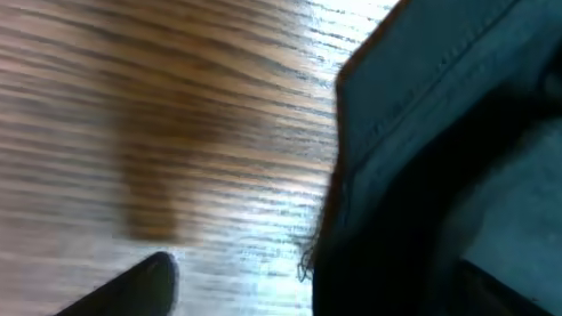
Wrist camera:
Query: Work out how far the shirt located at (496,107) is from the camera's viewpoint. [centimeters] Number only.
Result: 10.3
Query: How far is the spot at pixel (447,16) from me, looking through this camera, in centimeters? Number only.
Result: 9.3
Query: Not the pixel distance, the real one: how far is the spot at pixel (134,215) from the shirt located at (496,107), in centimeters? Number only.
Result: 10.8
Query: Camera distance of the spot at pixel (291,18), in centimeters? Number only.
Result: 9.1
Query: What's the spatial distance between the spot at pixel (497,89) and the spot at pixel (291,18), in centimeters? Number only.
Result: 6.2
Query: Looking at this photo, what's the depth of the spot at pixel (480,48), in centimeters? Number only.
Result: 9.6
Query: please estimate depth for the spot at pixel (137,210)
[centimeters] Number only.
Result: 10.6
